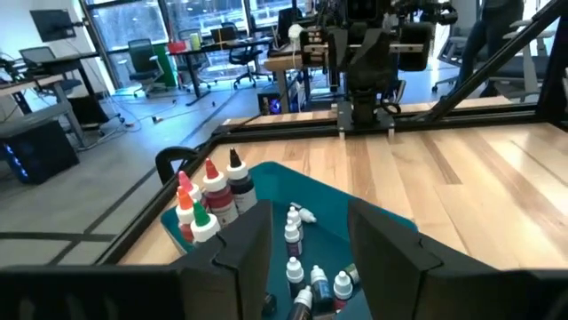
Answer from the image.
1. The white cap at x=342, y=284 — how far ahead of the fingertips along the approach axis?
11.7 cm
2. How far should the end effector advance along its axis to be level with the teal tray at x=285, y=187?
30.8 cm
3. Tell me the distance from the viewpoint to the small food coloring bottle at x=295, y=271.
29.2 cm
